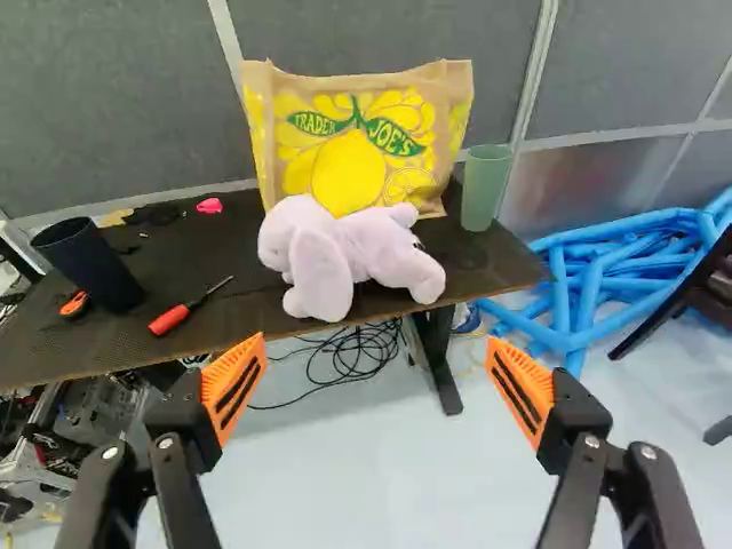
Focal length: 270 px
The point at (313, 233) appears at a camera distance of 15.0 inches.
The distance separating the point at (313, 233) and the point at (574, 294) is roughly 50.7 inches.
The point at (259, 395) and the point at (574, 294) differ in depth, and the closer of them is the point at (259, 395).
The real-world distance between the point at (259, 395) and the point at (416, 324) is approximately 27.2 inches.
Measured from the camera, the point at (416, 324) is 46.6 inches away.
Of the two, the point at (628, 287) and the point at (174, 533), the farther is the point at (628, 287).
